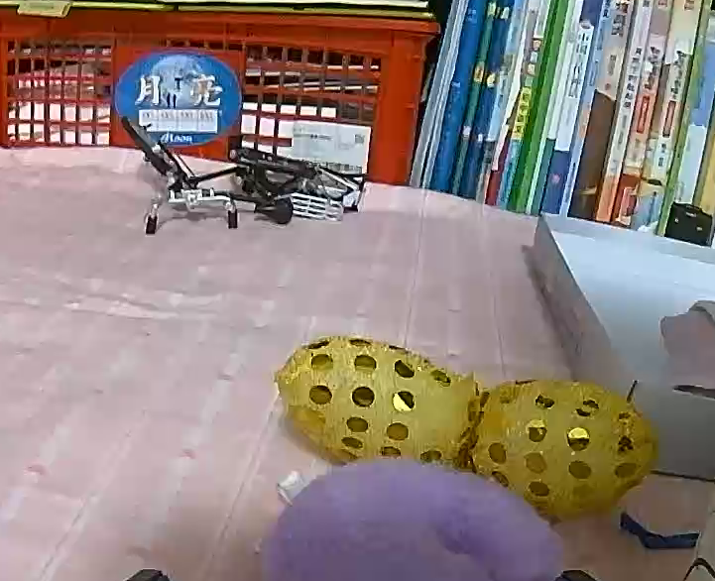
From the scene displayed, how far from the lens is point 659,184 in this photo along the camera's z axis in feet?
1.990

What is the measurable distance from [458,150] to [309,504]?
44.8 centimetres

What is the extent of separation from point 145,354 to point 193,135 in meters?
0.322

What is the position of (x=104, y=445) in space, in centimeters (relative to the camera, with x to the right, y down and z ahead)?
(-8.6, 5.0, 23.6)

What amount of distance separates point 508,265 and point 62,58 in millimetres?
397

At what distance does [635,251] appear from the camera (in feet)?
1.491

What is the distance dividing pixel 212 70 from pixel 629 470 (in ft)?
1.534

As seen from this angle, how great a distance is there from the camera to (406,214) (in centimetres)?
53.3

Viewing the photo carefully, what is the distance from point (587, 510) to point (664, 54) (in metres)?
0.490

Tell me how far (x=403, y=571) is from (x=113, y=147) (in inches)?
20.18

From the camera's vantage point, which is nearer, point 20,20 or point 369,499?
point 369,499

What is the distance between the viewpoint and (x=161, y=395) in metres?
0.270

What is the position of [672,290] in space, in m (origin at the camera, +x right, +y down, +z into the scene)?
(0.201, -0.004, 0.445)

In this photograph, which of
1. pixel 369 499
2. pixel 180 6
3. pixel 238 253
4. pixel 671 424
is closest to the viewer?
pixel 369 499

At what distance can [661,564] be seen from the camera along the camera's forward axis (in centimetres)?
21.2

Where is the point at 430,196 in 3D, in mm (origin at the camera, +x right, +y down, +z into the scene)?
(55, -71, 557)

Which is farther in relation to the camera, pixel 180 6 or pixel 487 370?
pixel 180 6

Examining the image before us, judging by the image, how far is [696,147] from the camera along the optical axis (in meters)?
0.600

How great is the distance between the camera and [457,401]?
8.04 inches

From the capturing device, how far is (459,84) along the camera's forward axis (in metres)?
0.563

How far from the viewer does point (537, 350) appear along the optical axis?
0.344 m

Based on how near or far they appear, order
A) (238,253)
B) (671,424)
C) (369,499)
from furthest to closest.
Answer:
(238,253), (671,424), (369,499)

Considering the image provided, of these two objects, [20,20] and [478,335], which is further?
[20,20]
